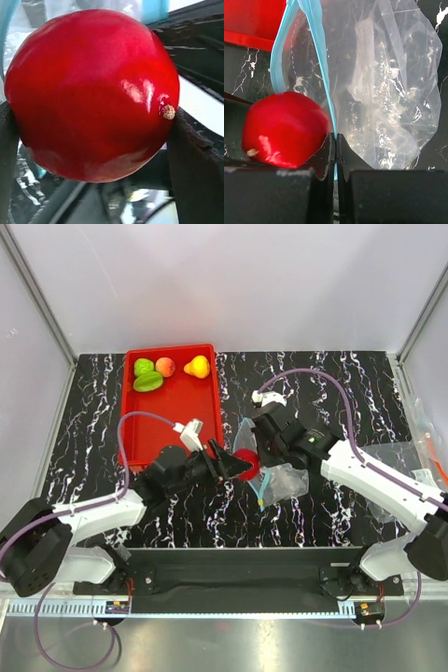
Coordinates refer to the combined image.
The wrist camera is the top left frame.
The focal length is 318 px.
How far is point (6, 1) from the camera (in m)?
0.165
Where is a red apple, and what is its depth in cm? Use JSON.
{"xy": [92, 93], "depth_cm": 11.2}
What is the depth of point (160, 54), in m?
0.126
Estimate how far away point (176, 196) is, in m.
0.122
